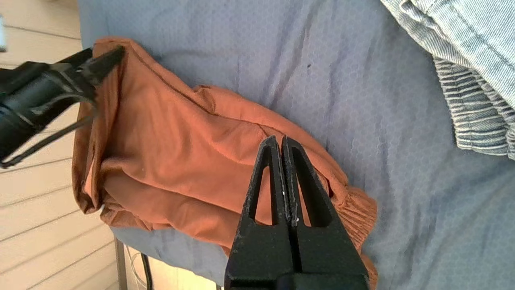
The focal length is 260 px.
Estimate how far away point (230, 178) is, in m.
0.328
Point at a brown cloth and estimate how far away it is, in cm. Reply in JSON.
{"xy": [165, 150], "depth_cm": 35.1}
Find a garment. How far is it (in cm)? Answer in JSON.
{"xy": [462, 29], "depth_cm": 18.9}
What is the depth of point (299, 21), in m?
0.290
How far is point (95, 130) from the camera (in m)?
0.355
